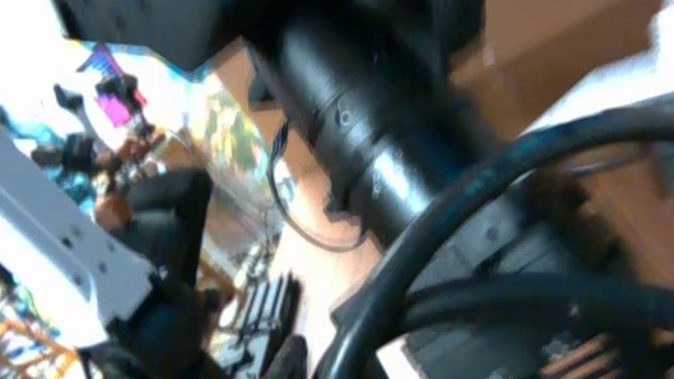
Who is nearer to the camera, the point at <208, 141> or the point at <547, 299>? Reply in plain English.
The point at <547, 299>.
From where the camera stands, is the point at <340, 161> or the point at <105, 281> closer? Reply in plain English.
The point at <340, 161> is closest.
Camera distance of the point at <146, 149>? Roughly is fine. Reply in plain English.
Somewhere near 2.30 metres.
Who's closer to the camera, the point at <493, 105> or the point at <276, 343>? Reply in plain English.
Should be the point at <276, 343>.
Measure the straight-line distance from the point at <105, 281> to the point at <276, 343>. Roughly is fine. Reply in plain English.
Roughly 0.21 metres.
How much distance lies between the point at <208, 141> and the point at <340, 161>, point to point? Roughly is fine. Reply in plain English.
That's roughly 2.57 metres.
